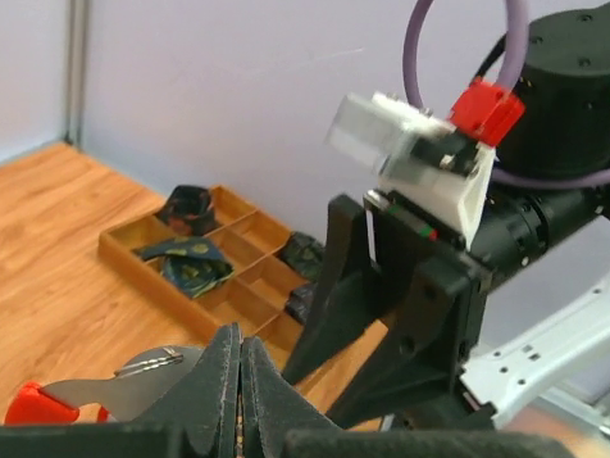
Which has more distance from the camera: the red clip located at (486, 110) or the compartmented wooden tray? Probably the compartmented wooden tray.
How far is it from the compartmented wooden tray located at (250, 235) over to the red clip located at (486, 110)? About 26 inches, straight-line.
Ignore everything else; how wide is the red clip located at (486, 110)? roughly 1 inch
